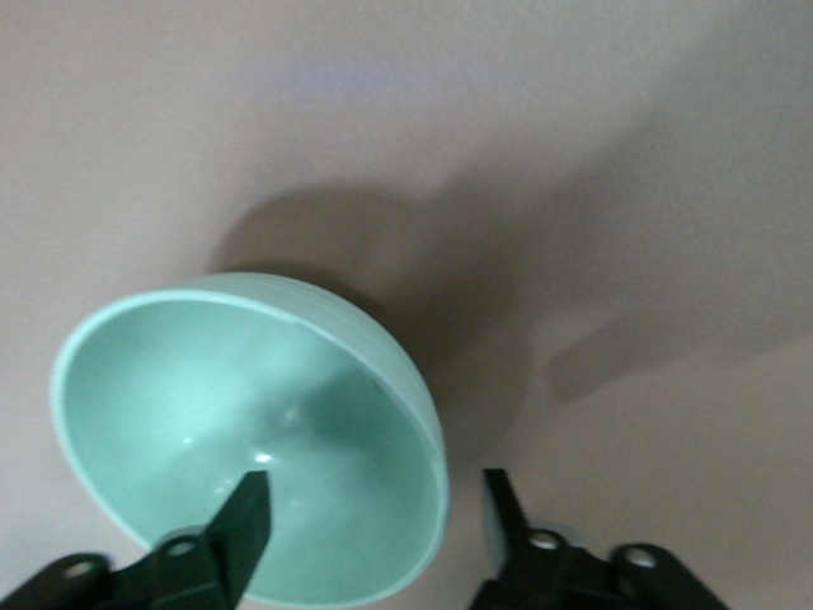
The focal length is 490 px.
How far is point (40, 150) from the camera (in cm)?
17.8
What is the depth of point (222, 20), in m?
0.146
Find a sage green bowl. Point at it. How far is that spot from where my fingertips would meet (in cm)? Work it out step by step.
Where the fingertips would meet: at (377, 486), depth ≈ 16.4 cm
Sage green bowl: at (243, 432), depth ≈ 20.9 cm
Ahead = object depth - fingertip depth = 20.9 - 16.4 = 4.5 cm
Right of the fingertips ≈ -6.0 cm
Down from the fingertips ≈ -0.6 cm
Distance = √(ahead² + right² + down²) = √(4.5² + (-6.0)² + (-0.6)²) = 7.5 cm
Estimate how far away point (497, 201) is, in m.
0.157
